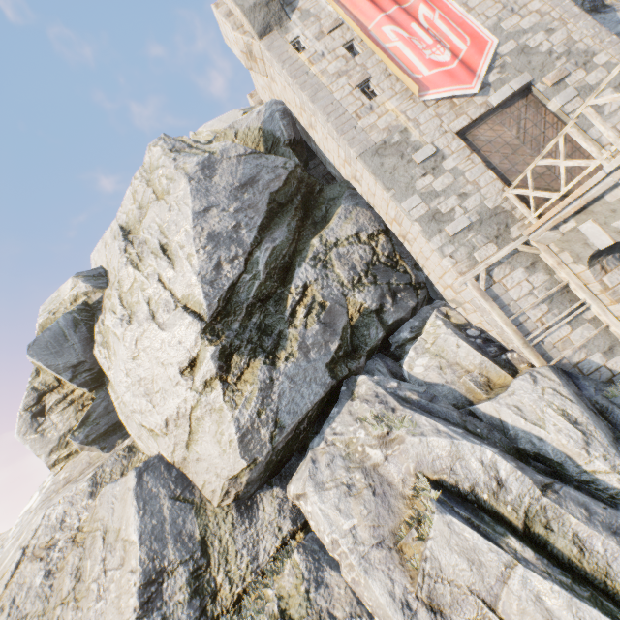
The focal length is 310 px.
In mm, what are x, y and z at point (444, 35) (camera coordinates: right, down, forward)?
(4714, -9648, 10891)

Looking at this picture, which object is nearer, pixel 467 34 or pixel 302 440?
pixel 302 440

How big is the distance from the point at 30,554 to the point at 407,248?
1658 centimetres

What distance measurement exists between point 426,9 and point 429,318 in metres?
11.1

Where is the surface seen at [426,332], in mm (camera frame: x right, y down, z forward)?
(3939, 768, 10461)

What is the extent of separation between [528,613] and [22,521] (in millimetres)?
18560

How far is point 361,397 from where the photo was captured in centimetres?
903

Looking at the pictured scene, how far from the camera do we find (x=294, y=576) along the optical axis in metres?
7.42

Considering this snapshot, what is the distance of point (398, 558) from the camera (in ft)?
21.5

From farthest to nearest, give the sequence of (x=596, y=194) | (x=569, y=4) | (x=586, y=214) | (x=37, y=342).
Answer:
(x=37, y=342) > (x=569, y=4) > (x=586, y=214) > (x=596, y=194)

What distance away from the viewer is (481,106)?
10336 millimetres

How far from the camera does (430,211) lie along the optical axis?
988 cm

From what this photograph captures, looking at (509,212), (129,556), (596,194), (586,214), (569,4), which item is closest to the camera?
(596,194)

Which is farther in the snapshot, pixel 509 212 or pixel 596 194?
pixel 509 212

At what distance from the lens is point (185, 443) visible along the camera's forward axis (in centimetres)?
1006

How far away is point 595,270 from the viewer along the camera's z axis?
834 centimetres

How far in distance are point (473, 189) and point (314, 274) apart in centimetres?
572

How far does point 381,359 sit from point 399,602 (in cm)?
607

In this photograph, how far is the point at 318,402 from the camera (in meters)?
9.15

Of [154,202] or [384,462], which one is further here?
[154,202]

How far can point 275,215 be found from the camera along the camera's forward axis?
11.8m

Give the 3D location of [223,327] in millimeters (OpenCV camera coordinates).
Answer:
(-2650, 548, 9477)

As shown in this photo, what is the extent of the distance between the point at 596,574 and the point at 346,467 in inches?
192
